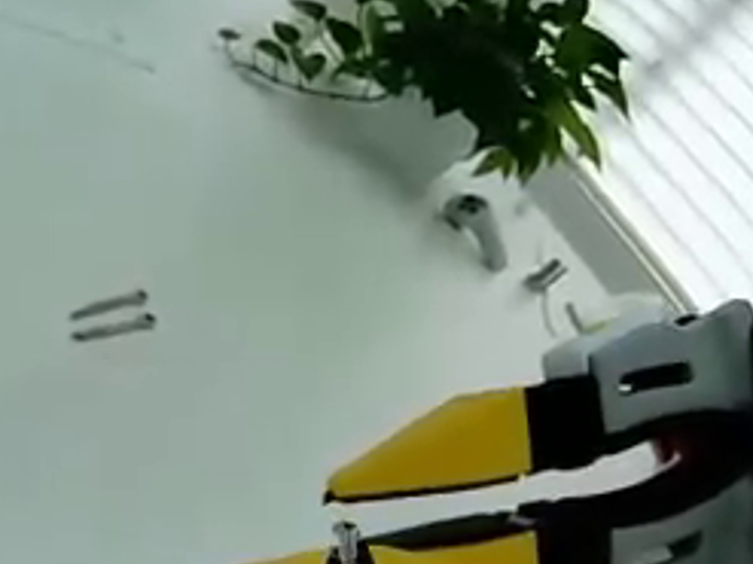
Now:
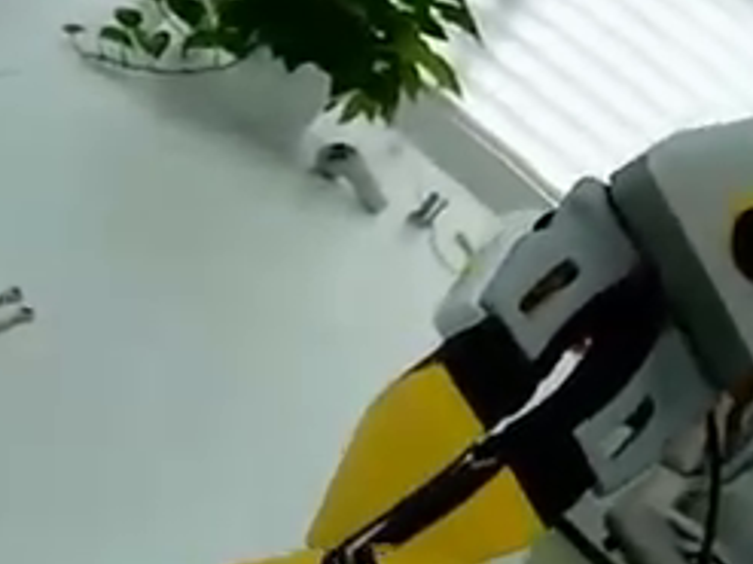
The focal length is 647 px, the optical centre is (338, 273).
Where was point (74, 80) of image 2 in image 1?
[222, 87]
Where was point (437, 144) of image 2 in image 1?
[564, 212]
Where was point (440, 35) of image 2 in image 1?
[589, 104]
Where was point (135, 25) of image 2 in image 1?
[292, 42]
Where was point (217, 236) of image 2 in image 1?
[343, 272]
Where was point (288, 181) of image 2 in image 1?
[416, 225]
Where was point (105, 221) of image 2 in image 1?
[237, 238]
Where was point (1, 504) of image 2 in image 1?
[90, 512]
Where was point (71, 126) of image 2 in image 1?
[215, 134]
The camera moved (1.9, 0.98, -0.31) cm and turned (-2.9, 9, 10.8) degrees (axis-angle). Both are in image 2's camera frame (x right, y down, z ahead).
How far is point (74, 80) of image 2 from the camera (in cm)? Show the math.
In image 1: (222, 87)
Lens distortion: too large to triangulate
Estimated depth ≈ 59.2 cm
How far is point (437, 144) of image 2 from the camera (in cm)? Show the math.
In image 1: (564, 212)
Lens distortion: too large to triangulate
Estimated depth ≈ 242.9 cm
